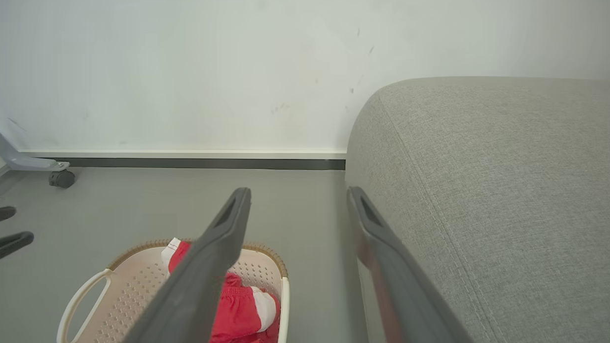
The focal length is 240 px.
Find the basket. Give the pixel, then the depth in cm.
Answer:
[124,283], 38.2 cm

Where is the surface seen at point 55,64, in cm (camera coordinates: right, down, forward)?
(-64.0, -27.7, 58.9)

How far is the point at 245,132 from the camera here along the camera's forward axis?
691 millimetres

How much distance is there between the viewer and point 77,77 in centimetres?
60.7

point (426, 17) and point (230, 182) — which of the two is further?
point (230, 182)

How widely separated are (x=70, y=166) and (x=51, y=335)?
577 millimetres

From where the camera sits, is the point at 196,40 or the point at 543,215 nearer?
the point at 543,215

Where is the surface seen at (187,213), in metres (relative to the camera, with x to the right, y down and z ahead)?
(-0.322, 0.114, 0.643)

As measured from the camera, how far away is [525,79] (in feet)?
1.273

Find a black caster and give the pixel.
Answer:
(59, 178)

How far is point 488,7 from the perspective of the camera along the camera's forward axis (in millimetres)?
485

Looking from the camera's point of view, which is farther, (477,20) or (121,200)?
(121,200)

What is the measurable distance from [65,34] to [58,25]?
2.3 cm

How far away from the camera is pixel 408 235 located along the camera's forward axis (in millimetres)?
241

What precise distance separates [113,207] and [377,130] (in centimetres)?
73.2

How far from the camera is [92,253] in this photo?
0.546 meters

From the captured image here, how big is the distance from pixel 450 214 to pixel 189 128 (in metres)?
0.687

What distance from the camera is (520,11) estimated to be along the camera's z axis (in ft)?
1.584

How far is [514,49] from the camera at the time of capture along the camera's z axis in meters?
0.528
